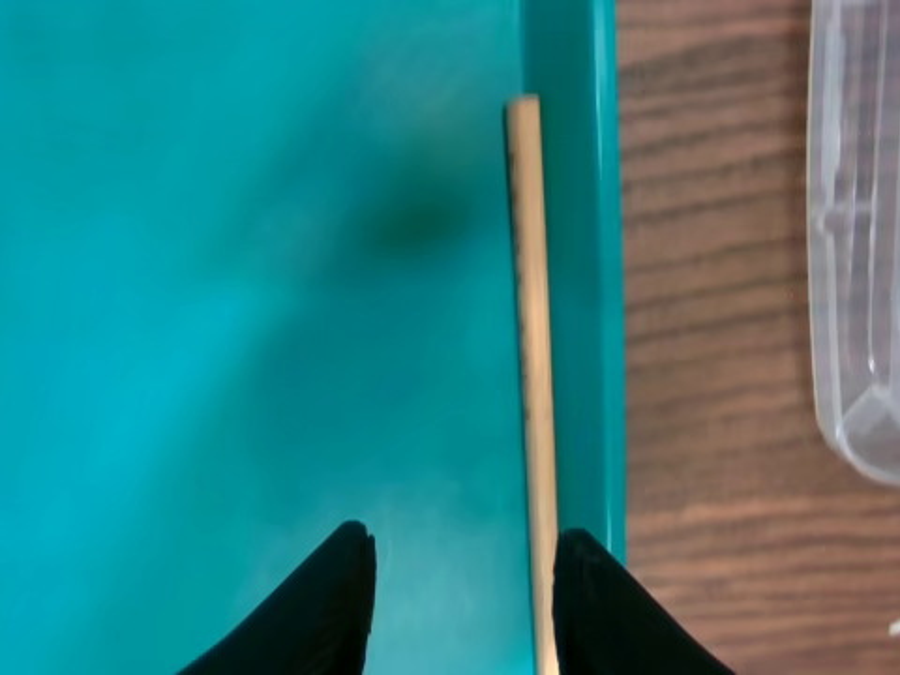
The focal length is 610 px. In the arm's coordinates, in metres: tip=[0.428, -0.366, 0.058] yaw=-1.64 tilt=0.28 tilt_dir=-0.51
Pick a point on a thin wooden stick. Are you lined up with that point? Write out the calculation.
Thin wooden stick: pixel (525, 109)
Spot straight below the gripper: (433, 426)
Gap right in the picture ≈ 0.020 m
Gap up in the picture ≈ 0.075 m
Picture right, in the arm's axes = (cos(yaw), sin(yaw)) = (cos(-1.64), sin(-1.64)) = (-0.069, -0.998)
Picture up, in the arm's axes = (-sin(yaw), cos(yaw)) = (0.998, -0.069)
Move = gap right × picture right + gap up × picture up = 0.020 × (-0.069, -0.998) + 0.075 × (0.998, -0.069) = (0.073, -0.025) m
Goal = tip + move = (0.428, -0.366) + (0.073, -0.025) = (0.501, -0.391) m
Length of the move = √(0.073² + (-0.025)²) = 0.077 m
Lined up (within 0.02 m)? 0.077 ≥ 0.02, so no
